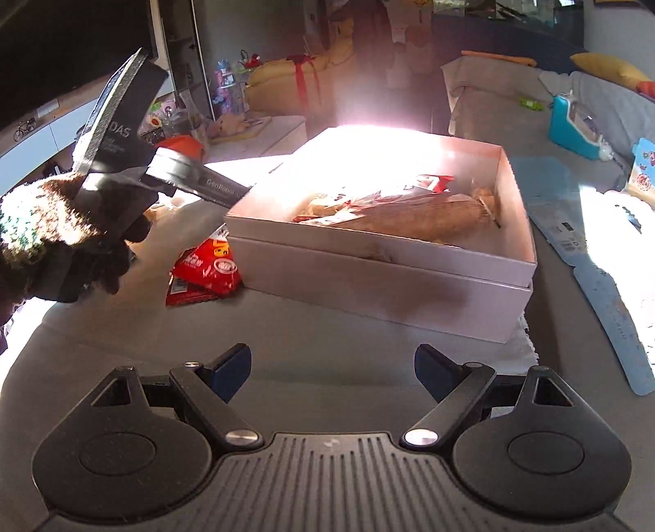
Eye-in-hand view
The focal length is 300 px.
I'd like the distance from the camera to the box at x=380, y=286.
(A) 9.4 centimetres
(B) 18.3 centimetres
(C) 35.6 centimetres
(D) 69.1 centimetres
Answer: (B) 18.3 centimetres
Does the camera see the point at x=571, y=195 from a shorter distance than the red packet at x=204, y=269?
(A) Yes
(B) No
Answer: (B) No
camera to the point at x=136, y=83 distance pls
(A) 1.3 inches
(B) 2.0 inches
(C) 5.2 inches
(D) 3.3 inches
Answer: (C) 5.2 inches
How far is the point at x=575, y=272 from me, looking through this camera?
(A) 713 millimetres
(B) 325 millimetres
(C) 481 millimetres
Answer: (B) 325 millimetres
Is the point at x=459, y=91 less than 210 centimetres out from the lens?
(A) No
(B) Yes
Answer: (B) Yes
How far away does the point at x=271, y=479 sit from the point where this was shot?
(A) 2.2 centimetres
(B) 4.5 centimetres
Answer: (B) 4.5 centimetres
